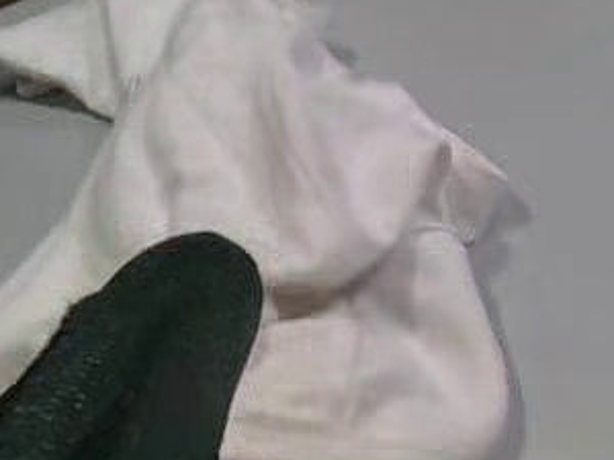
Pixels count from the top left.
Range to the spot at <203, 213> (inches)? Answer in a sentence.
=> It's roughly 9.7 inches from the lens.
Give me the depth of the spot at <436, 135>. Give it in inches. Answer in a sentence.
=> It's roughly 10.3 inches from the lens.
Checking: how far is the spot at <203, 213> from the spot at <64, 434> (inches)? Tell me briefly.
=> approx 7.2 inches
